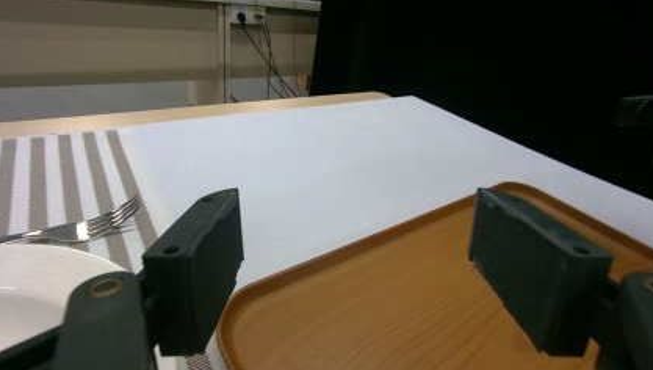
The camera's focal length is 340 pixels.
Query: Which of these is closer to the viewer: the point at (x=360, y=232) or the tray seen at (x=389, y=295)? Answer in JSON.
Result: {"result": "tray seen at (x=389, y=295)"}
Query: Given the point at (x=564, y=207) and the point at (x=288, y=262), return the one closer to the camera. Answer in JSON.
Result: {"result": "point at (x=288, y=262)"}
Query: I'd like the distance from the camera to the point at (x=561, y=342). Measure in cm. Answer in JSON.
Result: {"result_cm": 6.9}
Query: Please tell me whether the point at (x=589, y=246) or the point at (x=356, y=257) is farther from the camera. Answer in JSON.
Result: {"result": "point at (x=356, y=257)"}
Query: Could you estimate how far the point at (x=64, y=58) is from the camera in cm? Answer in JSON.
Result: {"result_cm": 113.5}
